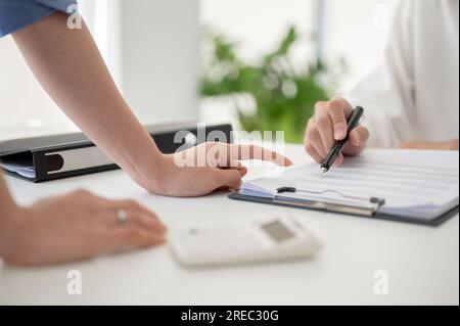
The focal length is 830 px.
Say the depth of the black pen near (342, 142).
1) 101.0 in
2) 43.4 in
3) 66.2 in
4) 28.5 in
2)
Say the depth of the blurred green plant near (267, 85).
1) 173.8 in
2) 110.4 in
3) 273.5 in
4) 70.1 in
2)
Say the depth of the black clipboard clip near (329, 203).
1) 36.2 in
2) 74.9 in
1)
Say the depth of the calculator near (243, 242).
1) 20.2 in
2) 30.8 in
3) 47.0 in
2)
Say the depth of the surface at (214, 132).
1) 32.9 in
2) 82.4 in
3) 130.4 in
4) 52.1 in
4)
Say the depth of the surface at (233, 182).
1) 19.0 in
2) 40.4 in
2)
